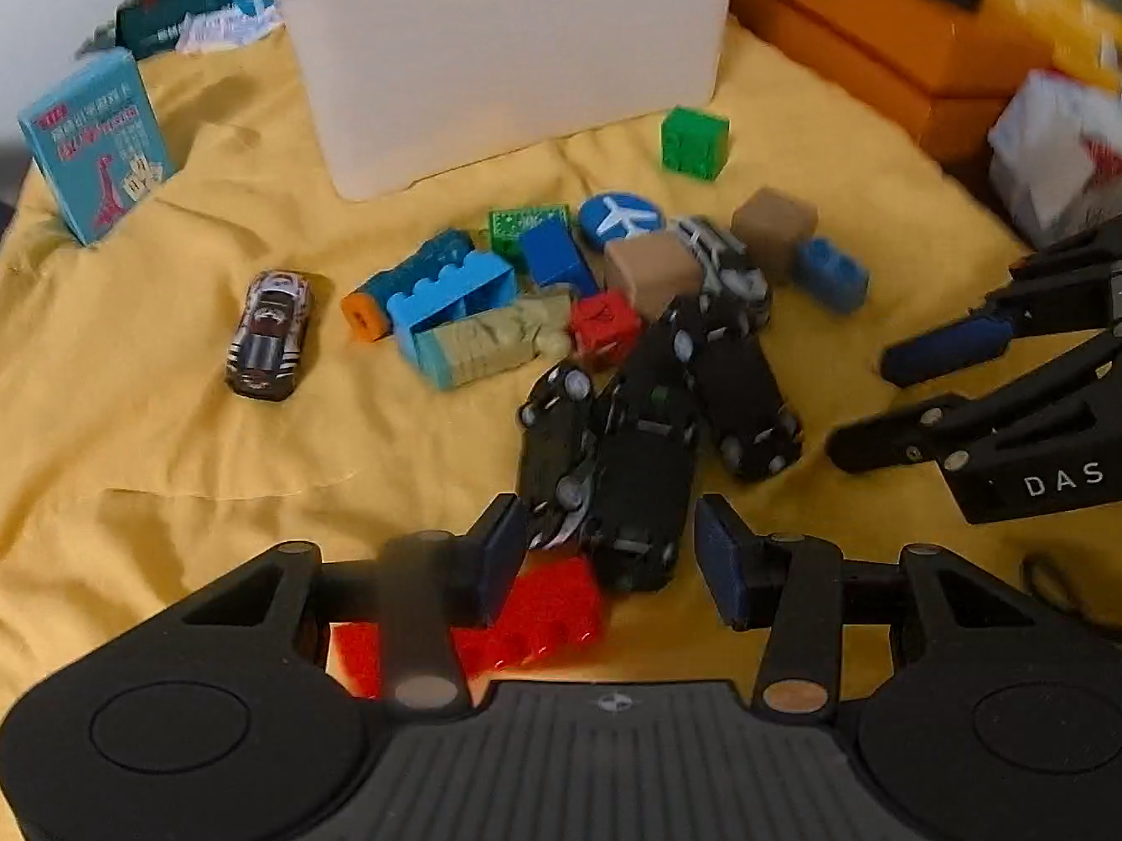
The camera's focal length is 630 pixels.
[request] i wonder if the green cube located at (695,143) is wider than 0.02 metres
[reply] yes
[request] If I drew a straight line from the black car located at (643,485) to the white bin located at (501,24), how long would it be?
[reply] ~0.217 metres
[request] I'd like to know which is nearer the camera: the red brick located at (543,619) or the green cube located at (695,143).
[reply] the red brick
